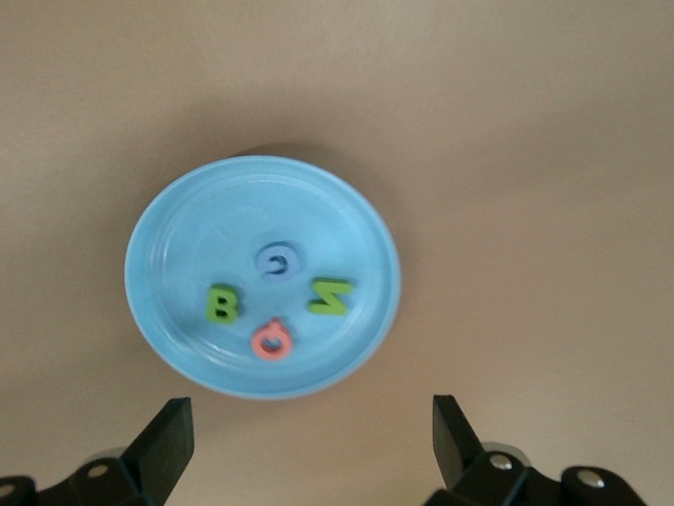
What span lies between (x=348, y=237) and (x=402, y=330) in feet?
0.33

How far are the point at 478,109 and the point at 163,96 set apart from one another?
0.699ft

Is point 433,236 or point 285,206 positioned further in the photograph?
point 433,236

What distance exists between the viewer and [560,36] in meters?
0.27

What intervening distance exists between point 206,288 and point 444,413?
0.760 feet

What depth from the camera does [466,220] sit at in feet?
1.03

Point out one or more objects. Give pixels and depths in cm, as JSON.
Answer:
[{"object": "blue plate", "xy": [263, 276], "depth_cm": 31.0}]

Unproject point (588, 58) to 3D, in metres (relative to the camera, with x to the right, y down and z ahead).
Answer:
(0.170, -0.134, 0.276)

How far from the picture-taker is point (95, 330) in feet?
1.08

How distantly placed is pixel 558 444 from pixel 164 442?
43.1 centimetres

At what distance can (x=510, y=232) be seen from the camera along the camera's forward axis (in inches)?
12.68

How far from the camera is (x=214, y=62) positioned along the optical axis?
26.0 cm

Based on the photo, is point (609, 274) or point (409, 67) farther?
point (609, 274)

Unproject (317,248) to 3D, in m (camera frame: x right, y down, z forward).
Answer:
(-0.017, -0.005, 0.310)

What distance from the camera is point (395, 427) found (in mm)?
393

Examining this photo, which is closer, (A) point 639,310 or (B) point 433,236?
(B) point 433,236

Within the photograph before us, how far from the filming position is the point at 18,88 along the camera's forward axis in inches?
10.11

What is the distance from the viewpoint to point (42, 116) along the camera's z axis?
264 mm
